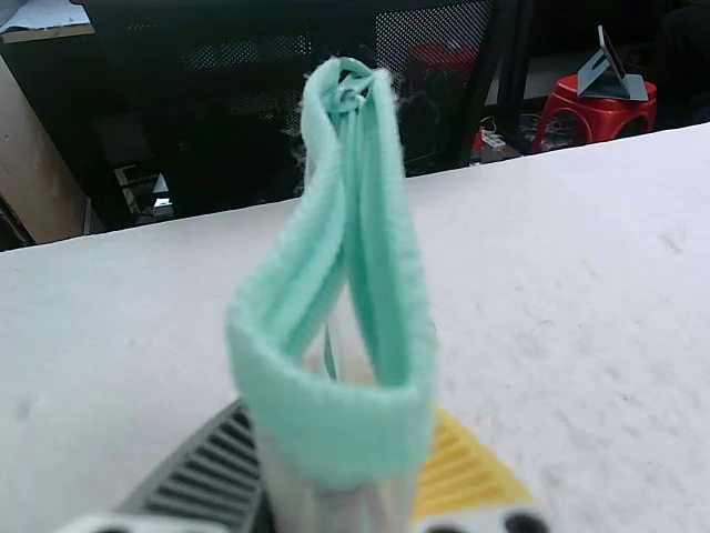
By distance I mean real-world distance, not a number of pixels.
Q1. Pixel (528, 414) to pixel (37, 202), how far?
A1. The segment joining pixel (528, 414) and pixel (37, 202) has a length of 1019 mm.

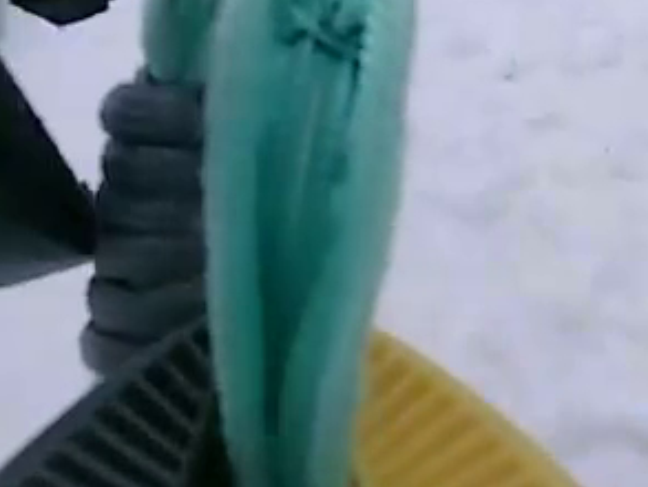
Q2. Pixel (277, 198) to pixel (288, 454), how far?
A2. The segment joining pixel (277, 198) and pixel (288, 454) has a length of 28 mm.

